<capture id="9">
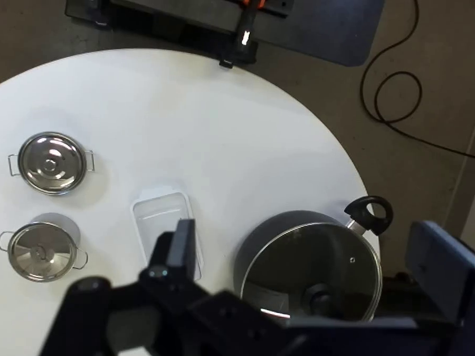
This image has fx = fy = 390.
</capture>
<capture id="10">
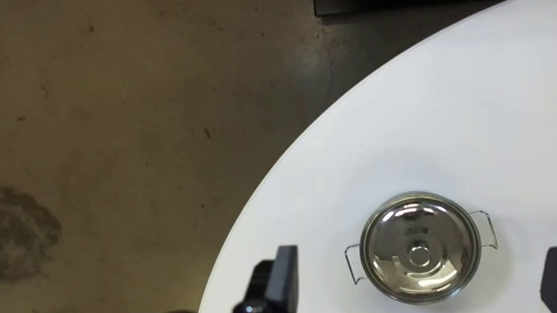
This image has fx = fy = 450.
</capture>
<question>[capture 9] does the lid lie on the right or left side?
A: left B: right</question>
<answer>A</answer>
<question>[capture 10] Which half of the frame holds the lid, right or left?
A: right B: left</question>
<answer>A</answer>
